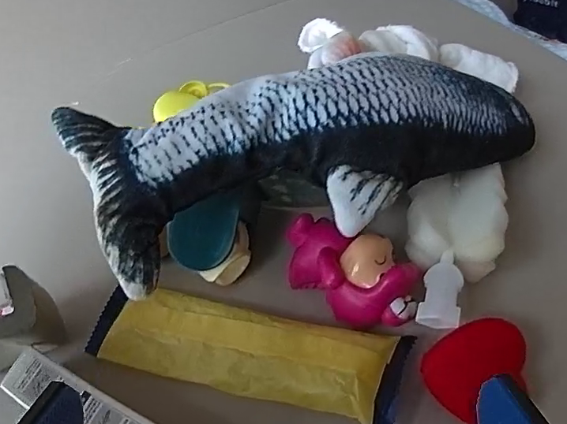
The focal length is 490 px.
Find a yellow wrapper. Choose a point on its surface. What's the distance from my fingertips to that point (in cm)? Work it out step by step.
Where the fingertips would meet: pixel (282, 380), depth ≈ 12.9 cm
Yellow wrapper: pixel (337, 370), depth ≈ 18.7 cm
Forward = object depth − fingertip depth = 18.7 − 12.9 = 5.8 cm
Right of the fingertips ≈ 2.2 cm
Down from the fingertips ≈ 1.2 cm
Distance = √(forward² + right² + down²) = √(5.8² + 2.2² + 1.2²) = 6.3 cm
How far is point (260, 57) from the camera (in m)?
0.385
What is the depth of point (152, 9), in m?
0.396
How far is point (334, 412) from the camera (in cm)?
18.6
